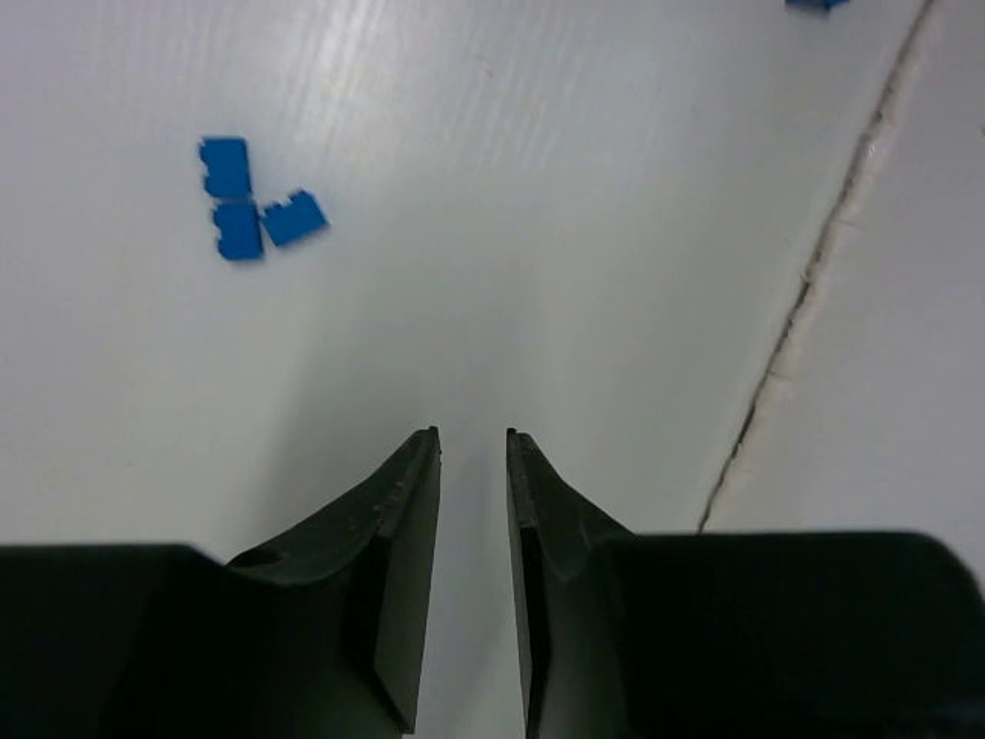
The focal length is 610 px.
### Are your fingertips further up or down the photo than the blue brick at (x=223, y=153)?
down

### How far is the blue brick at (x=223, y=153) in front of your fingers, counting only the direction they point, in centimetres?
approximately 6.8 cm

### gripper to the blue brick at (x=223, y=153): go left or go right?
left

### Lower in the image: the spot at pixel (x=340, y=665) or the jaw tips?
the spot at pixel (x=340, y=665)

